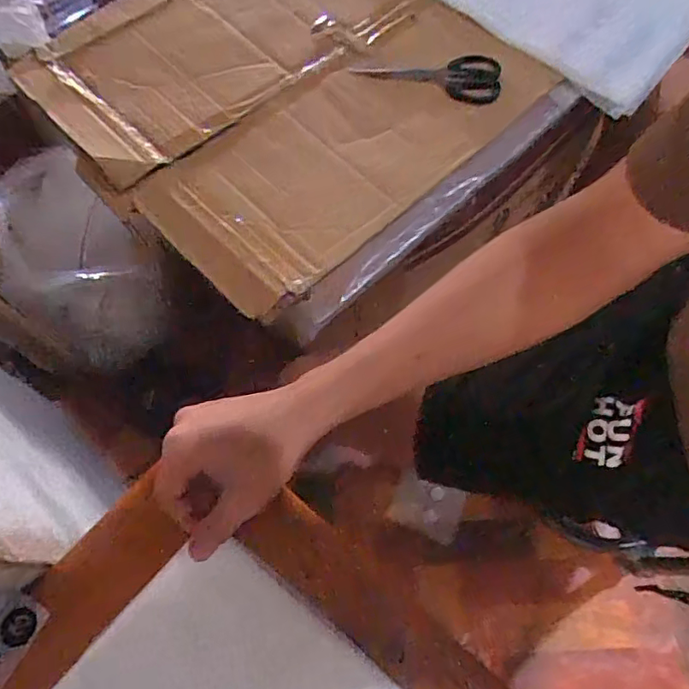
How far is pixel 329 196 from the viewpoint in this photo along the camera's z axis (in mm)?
628

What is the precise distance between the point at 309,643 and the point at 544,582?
0.71 m

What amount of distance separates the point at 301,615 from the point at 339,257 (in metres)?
0.34

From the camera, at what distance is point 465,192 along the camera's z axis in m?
0.63

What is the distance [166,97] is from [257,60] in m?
0.12

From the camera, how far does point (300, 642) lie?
38.5 cm

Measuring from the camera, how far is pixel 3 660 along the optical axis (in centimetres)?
38.2

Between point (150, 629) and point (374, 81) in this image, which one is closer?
point (150, 629)

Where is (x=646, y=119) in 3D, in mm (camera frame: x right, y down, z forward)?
(381, -284, 708)

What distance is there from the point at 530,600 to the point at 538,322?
28.80 inches

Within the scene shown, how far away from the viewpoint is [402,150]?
2.147 feet

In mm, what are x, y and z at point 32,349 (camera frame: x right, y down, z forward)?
(-479, 7, 862)

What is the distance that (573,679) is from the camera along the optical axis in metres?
0.90

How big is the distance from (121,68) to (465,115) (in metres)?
0.42

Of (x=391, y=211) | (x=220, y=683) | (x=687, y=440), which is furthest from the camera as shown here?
(x=391, y=211)

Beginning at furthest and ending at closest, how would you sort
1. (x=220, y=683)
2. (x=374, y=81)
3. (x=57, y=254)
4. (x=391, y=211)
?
(x=57, y=254), (x=374, y=81), (x=391, y=211), (x=220, y=683)

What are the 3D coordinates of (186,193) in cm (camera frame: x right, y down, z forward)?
(-17.3, -16.6, 61.7)

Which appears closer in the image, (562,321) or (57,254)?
(562,321)

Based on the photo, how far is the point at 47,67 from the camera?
664 millimetres

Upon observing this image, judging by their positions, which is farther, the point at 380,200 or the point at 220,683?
the point at 380,200

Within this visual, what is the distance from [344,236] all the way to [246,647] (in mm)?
391

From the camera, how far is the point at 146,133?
0.63 m

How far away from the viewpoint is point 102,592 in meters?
0.40
